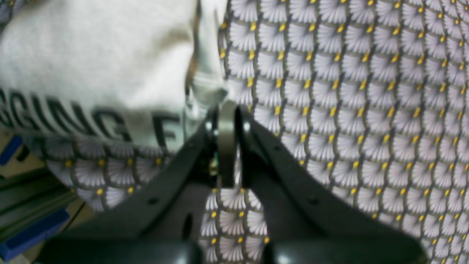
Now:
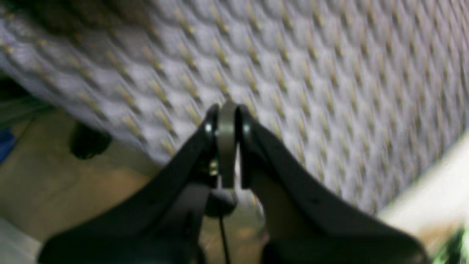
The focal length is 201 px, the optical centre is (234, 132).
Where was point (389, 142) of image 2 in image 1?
out of view
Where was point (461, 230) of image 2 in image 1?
out of view
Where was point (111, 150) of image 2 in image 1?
hidden
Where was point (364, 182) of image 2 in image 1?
out of view
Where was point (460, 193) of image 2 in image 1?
out of view
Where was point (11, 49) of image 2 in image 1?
[109, 198]
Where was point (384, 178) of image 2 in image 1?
out of view
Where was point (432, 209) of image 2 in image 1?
out of view
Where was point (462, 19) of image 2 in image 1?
out of view
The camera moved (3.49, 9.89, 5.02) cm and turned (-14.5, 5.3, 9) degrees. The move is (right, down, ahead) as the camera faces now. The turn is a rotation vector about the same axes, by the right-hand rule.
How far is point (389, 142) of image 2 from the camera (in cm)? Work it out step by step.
In image 1: out of view, so can't triangulate
Depth ≈ 23.4 cm
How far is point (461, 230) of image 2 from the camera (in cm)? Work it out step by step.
In image 1: out of view, so can't triangulate
Depth ≈ 31.5 cm
